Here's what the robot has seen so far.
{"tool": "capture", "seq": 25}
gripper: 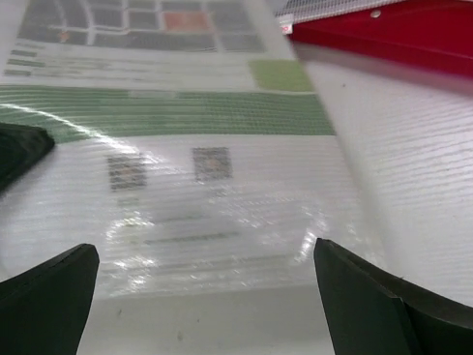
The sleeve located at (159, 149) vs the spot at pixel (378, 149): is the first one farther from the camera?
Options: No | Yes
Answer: No
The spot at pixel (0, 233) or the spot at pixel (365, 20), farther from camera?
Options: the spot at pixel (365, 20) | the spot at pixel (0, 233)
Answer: the spot at pixel (365, 20)
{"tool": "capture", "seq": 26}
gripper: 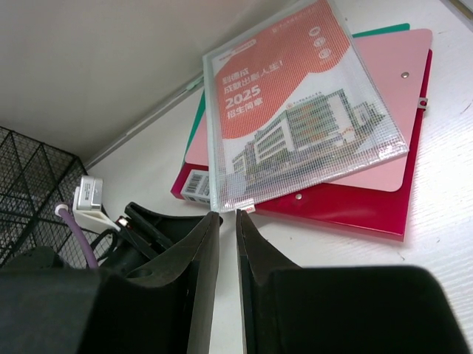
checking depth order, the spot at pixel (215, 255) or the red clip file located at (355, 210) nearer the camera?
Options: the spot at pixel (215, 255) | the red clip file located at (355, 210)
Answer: the spot at pixel (215, 255)
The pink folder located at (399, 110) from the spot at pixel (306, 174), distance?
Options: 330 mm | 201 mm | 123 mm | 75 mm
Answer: 123 mm
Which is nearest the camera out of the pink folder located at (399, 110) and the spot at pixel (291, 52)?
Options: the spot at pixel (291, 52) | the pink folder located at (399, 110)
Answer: the pink folder located at (399, 110)
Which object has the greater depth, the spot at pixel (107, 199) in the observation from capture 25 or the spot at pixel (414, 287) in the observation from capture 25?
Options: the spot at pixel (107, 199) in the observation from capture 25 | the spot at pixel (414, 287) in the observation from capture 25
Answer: the spot at pixel (107, 199) in the observation from capture 25
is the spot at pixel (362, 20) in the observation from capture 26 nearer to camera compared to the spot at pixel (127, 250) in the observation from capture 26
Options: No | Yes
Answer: No
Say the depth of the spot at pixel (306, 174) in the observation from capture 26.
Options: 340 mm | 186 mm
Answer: 340 mm
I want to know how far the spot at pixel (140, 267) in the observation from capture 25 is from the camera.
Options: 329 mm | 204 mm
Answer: 204 mm
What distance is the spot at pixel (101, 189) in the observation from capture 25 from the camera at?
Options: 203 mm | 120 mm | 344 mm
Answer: 203 mm
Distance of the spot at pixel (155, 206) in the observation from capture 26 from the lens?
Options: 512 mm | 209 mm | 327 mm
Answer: 512 mm
